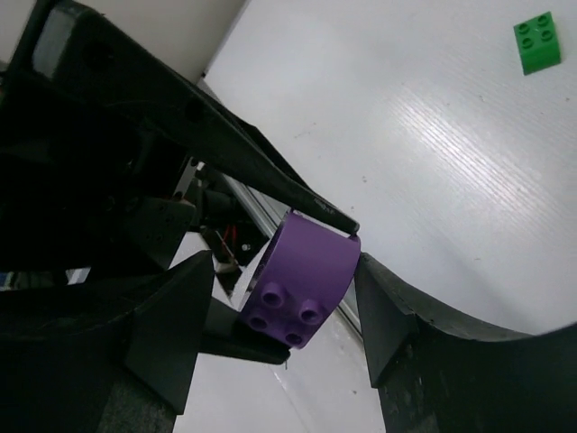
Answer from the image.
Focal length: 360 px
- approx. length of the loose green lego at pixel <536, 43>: 4.9 centimetres
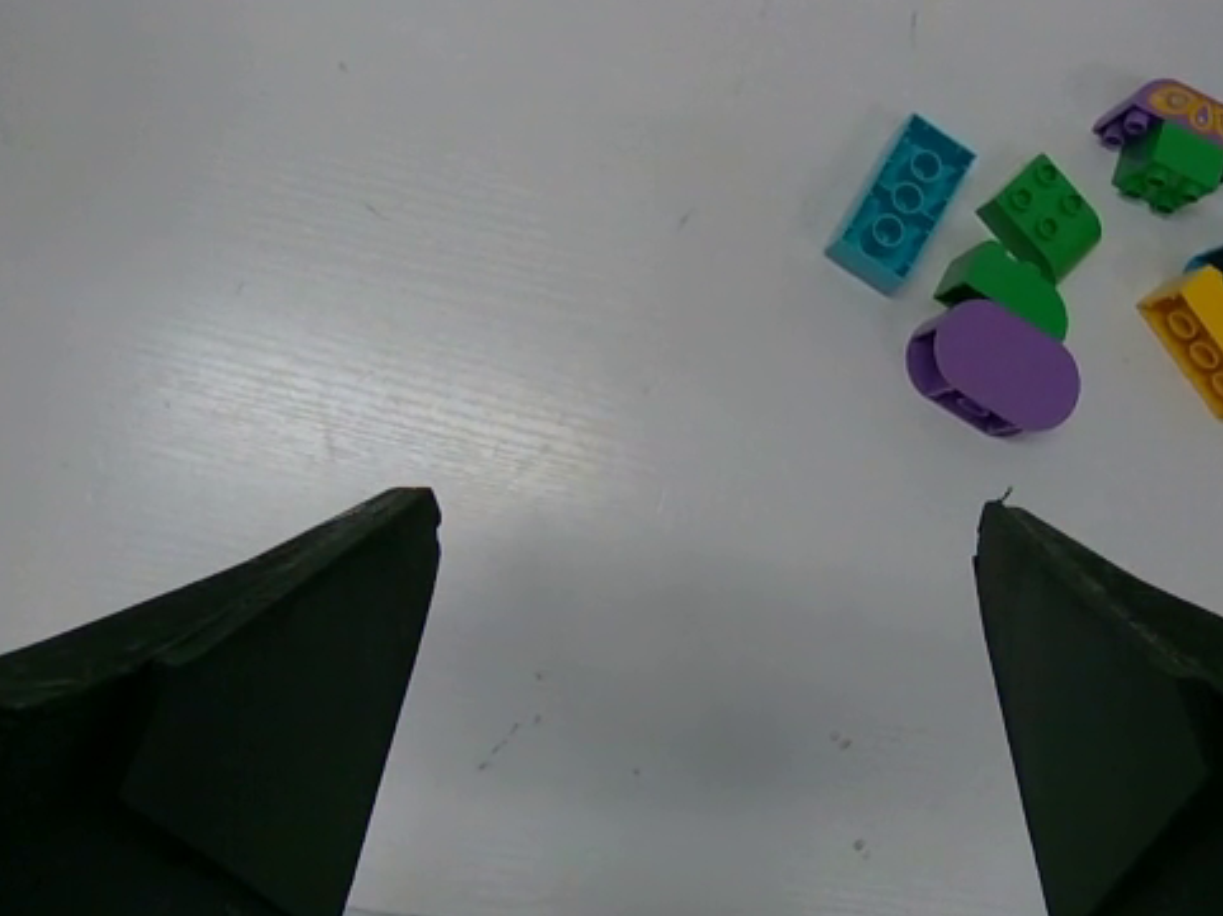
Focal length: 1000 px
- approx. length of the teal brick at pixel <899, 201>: 6.9 centimetres
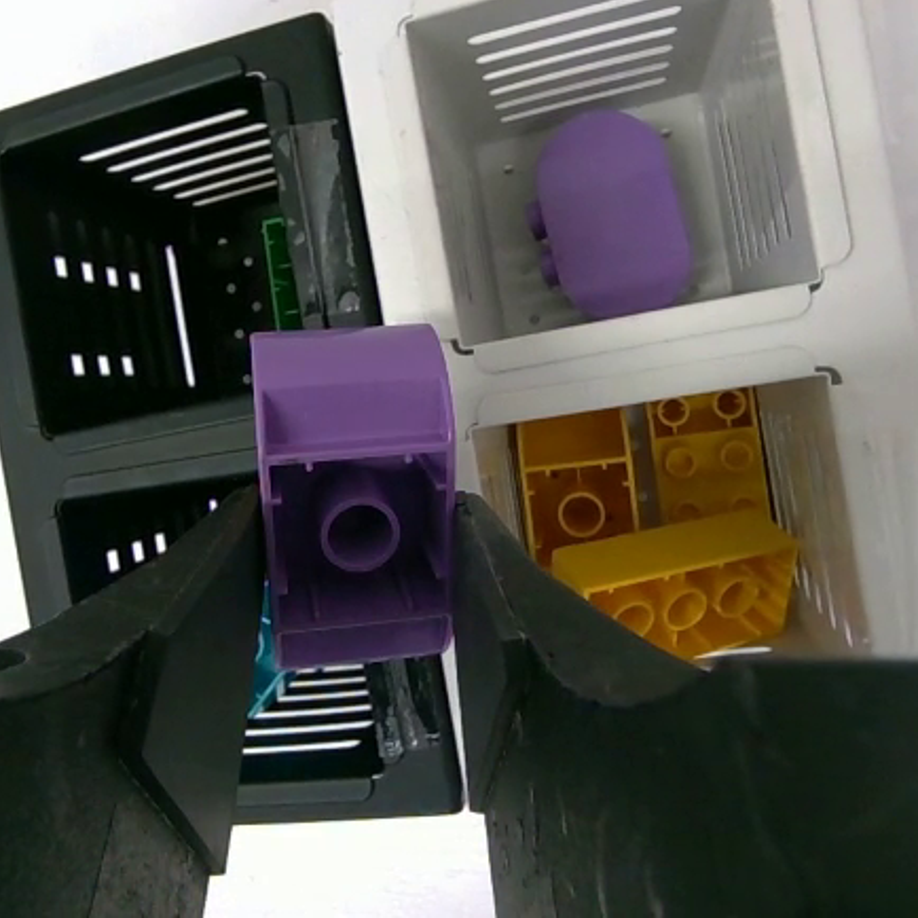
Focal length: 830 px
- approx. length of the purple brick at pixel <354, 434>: 6.0 centimetres
